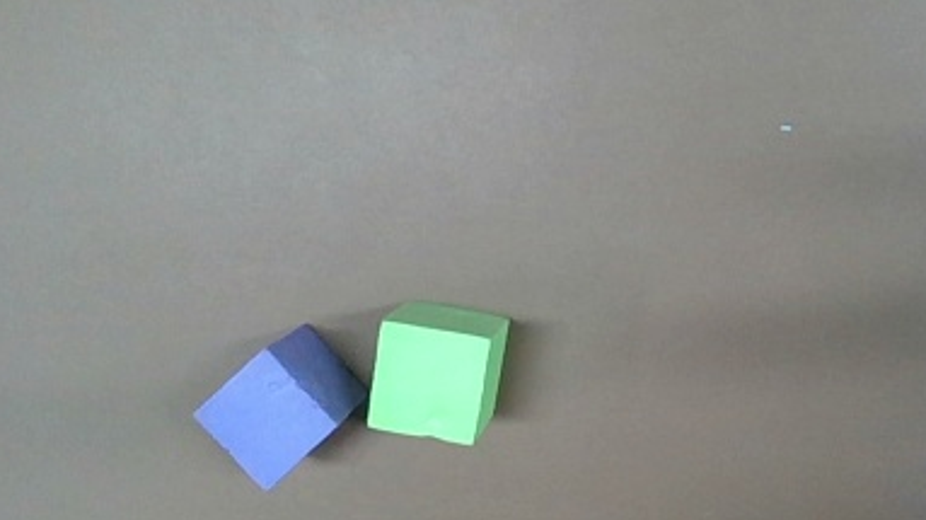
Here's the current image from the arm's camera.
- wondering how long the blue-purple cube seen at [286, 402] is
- 79 millimetres
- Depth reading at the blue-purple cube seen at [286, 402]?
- 510 millimetres
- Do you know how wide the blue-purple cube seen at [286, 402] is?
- 57 millimetres
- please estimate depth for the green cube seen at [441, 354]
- 497 millimetres
